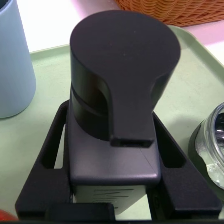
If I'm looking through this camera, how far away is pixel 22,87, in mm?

167 mm.

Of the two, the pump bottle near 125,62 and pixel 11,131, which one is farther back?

Pixel 11,131.

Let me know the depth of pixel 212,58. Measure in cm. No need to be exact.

26 cm.

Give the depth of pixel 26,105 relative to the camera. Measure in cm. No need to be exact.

19 cm.

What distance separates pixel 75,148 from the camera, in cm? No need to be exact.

7 cm.

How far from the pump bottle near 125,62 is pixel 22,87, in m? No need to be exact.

0.13 m.

